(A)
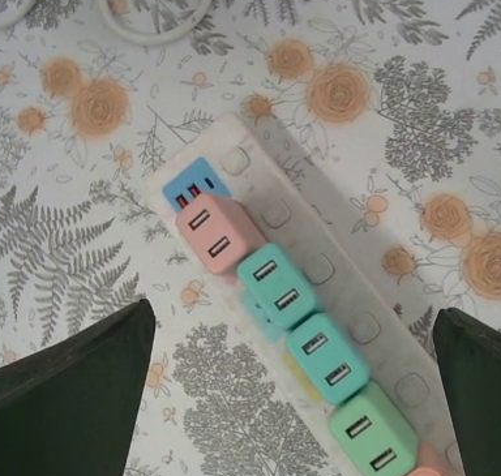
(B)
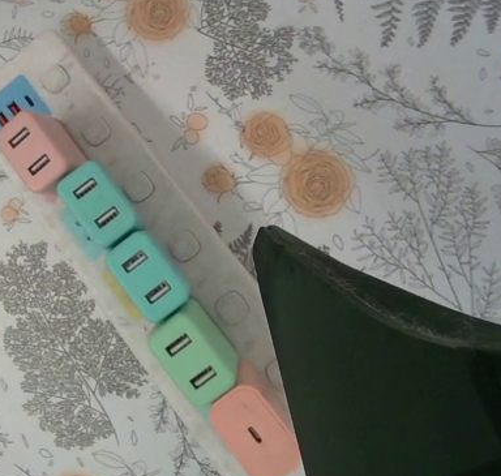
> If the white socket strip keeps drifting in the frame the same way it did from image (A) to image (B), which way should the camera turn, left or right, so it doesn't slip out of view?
left
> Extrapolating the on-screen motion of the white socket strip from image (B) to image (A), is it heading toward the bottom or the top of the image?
the bottom
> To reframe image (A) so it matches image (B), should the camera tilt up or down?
down
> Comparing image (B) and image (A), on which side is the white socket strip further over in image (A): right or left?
right
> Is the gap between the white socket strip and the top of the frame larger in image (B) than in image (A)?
no
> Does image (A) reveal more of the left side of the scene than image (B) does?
yes
